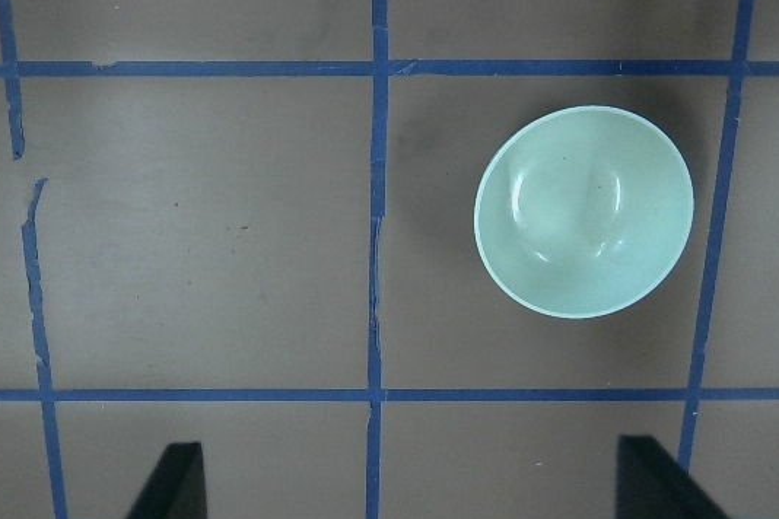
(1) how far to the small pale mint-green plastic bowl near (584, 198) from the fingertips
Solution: My estimate: 0.341 m.
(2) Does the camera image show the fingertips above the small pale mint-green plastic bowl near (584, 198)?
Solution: No.
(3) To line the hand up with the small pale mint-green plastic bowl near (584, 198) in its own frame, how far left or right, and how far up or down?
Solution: Go 0.142 m to the right and 0.031 m up.
